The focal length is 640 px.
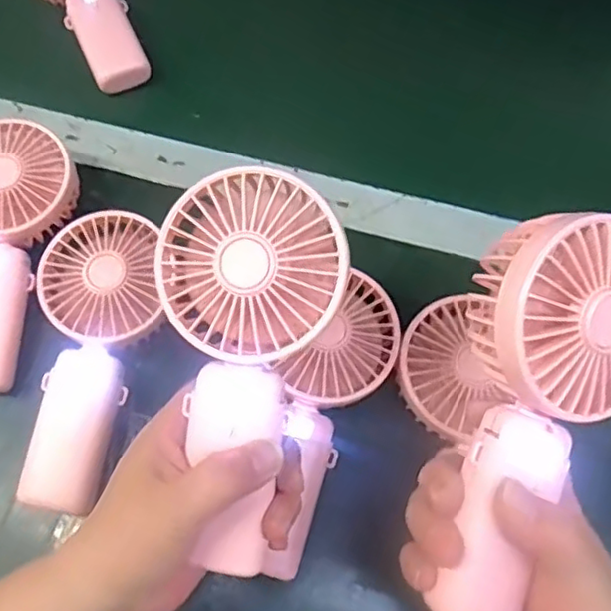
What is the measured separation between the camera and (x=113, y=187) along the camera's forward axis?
466 mm

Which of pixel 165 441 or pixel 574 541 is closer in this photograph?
pixel 574 541

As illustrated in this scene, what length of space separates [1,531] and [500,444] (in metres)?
0.29

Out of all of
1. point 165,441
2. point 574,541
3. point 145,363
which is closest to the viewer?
point 574,541

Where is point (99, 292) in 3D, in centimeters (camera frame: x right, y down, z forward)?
(-12.8, -0.8, 38.7)

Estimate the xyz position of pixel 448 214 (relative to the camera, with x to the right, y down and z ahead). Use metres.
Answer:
(0.105, -0.068, 0.480)

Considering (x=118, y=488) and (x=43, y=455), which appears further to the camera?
(x=43, y=455)

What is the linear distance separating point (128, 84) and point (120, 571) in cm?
37.9

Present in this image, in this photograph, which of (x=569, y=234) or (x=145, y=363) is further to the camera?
(x=145, y=363)

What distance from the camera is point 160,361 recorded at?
16.58 inches

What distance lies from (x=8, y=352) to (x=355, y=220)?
10.08 inches

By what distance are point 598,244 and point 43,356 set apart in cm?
32.8

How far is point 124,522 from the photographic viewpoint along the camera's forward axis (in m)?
0.28

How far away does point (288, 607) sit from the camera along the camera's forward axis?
0.38m

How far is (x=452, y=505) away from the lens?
0.28 metres

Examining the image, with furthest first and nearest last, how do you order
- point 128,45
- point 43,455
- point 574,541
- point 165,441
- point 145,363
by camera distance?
point 128,45 > point 145,363 > point 43,455 > point 165,441 > point 574,541

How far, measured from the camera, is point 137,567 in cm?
27.0

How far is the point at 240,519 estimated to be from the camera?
296 mm

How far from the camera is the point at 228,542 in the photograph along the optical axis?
0.29m

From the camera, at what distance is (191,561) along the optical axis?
29.3cm

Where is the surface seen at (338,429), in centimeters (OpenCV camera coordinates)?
(2.0, 7.6, 40.5)

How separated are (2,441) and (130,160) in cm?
22.2

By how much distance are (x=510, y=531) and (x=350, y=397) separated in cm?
13.7
